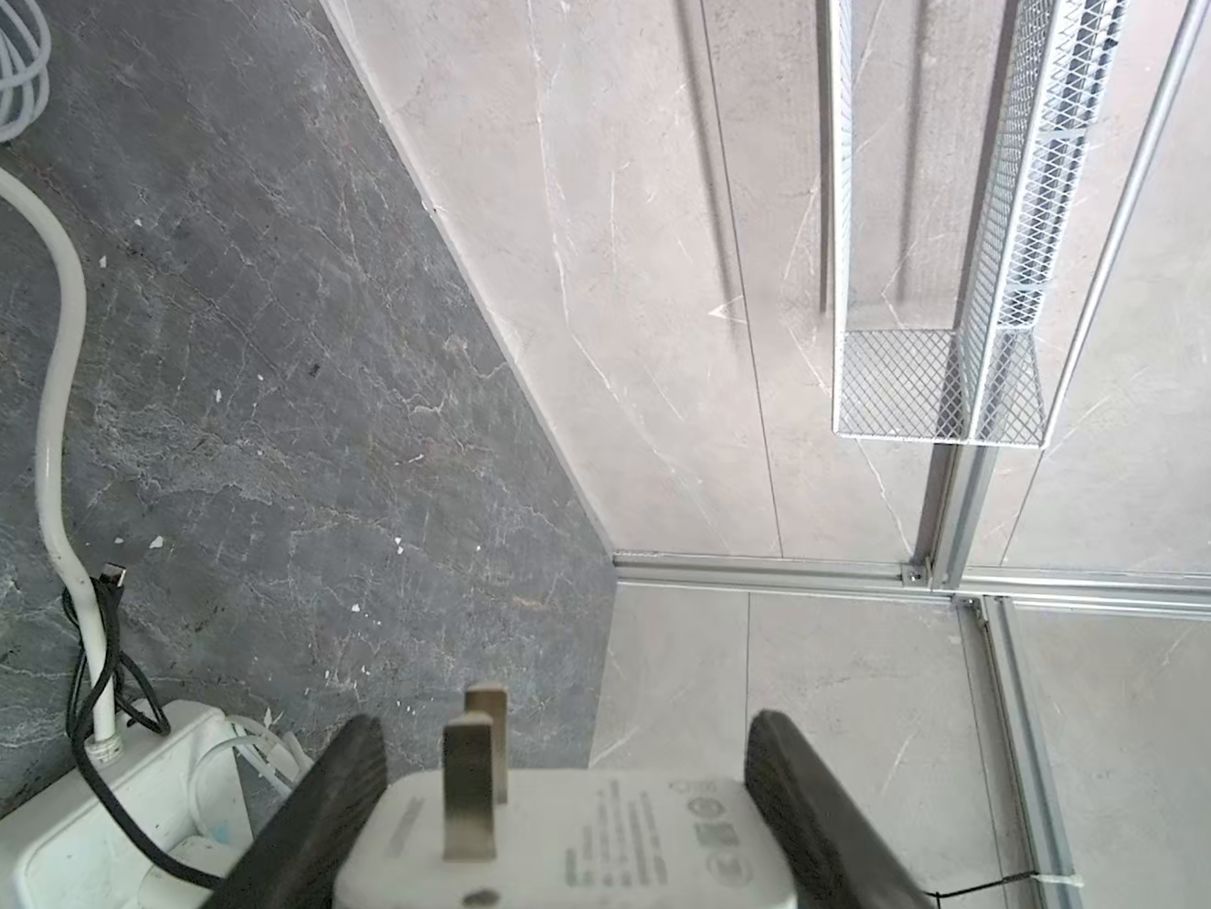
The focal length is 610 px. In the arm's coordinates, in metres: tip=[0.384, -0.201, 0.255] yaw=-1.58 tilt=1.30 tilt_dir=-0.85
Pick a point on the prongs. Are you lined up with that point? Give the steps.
Prongs: at (469, 776)
Going straight down, the gripper lands at: (572, 760)
Error right in the image ≈ -0.029 m
Error up in the image ≈ 0.005 m, after correcting for the viewing angle (in raw pixels, the point is below the landing spot)
Image right, in the arm's axes = (cos(yaw), sin(yaw)) = (cos(-1.58), sin(-1.58)) = (-0.009, -1.000)
Image up, in the arm's axes = (-sin(yaw), cos(yaw)) = (1.000, -0.009)
Move = error right · image right + error up · image up = -0.029 · (-0.009, -1.000) + 0.005 · (1.000, -0.009) = (0.005, 0.029) m
New position = tip + move = (0.384, -0.201) + (0.005, 0.029) = (0.389, -0.172) m
Distance to move = √(0.005² + 0.029²) = 0.029 m
Lined up (within 0.02 m)? 0.029 ≥ 0.02, so no
